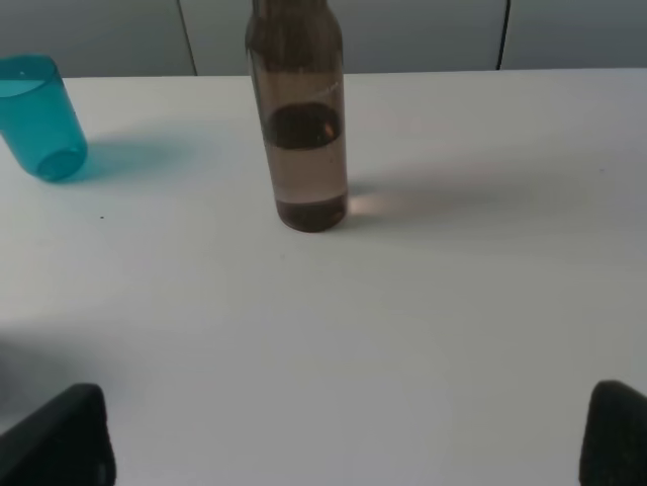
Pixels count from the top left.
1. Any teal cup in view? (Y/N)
Y.
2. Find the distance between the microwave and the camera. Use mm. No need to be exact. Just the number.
No microwave in view.
